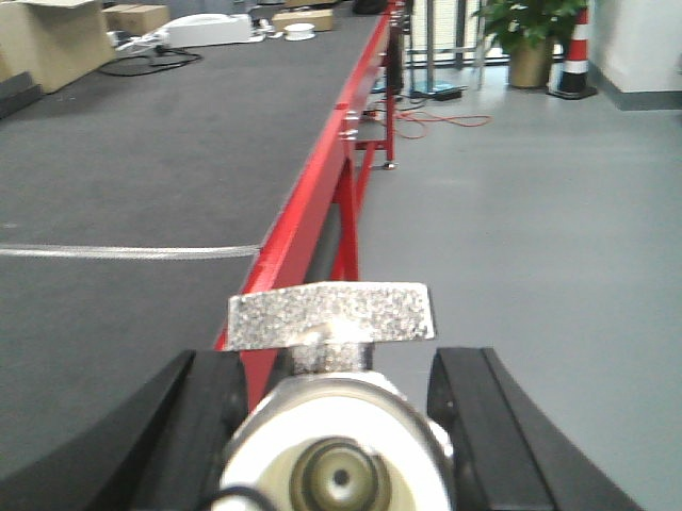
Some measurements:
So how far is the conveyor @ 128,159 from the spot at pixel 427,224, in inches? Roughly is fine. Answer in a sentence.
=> The Euclidean distance from the conveyor @ 128,159 to the spot at pixel 427,224 measures 67 inches.
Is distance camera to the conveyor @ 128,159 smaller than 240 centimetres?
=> yes
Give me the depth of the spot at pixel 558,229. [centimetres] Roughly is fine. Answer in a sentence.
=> The depth of the spot at pixel 558,229 is 228 centimetres.
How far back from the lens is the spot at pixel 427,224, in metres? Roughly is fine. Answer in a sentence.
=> Along the camera's viewing axis, the spot at pixel 427,224 is 2.44 metres out.
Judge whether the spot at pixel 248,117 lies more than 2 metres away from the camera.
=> no
